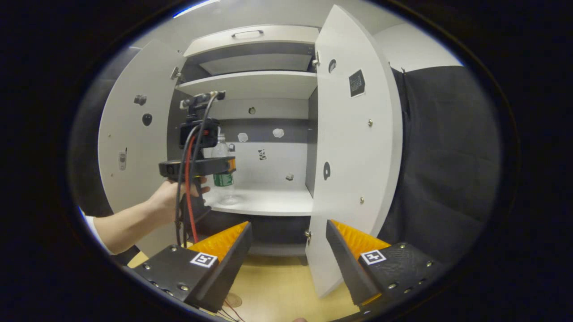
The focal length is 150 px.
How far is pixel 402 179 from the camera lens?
742 millimetres

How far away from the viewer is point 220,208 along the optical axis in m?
0.360

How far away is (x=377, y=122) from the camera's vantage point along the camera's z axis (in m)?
0.124

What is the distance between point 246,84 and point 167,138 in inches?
13.12

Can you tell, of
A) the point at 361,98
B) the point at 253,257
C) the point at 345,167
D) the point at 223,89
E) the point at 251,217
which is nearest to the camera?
the point at 361,98

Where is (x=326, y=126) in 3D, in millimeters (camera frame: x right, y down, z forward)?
(86, -95, 294)

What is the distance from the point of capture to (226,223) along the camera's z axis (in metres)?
0.578

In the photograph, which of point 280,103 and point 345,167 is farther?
point 280,103

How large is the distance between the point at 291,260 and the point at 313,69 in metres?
0.887

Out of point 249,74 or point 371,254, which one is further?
point 249,74

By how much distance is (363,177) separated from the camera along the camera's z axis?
0.509ft

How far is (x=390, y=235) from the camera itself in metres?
0.794

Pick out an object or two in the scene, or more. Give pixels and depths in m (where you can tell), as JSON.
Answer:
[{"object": "wooden tabletop", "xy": [286, 286]}, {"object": "bottle", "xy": [222, 179], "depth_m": 0.374}]

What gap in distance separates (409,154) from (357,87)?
91.7 centimetres

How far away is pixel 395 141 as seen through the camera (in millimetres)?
103

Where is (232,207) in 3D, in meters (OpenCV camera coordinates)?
(-0.155, 0.138, 0.368)

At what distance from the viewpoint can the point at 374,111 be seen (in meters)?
0.125

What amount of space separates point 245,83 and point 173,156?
37.4 cm
